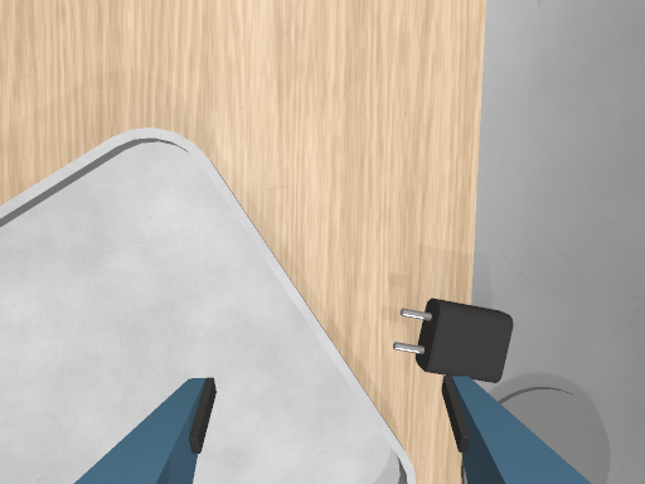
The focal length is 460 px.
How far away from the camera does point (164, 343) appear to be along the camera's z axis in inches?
9.61

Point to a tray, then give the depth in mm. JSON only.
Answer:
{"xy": [163, 311], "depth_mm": 243}

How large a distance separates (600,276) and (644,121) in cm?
9.7

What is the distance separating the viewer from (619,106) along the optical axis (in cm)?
27.8

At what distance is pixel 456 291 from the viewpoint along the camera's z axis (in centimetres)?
26.9

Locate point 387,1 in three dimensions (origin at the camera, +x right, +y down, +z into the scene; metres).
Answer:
(0.035, -0.130, 0.251)

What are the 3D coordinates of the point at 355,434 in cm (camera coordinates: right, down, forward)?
(1.9, 10.9, 26.3)

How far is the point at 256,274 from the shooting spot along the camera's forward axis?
0.816ft

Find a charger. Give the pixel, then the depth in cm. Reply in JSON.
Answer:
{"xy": [460, 340], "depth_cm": 24.8}

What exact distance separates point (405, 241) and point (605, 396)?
16.5cm

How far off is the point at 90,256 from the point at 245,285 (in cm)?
7.9

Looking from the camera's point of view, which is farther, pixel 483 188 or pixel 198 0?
pixel 483 188

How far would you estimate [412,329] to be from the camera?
267 mm

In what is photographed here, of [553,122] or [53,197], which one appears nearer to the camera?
[53,197]

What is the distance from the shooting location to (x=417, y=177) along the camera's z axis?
26.1 centimetres

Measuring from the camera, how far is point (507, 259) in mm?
275

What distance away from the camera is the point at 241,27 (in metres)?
0.241

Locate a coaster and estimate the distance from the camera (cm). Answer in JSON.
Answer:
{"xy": [563, 429], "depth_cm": 28.2}

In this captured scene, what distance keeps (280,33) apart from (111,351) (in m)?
0.188

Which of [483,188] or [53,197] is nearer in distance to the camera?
[53,197]
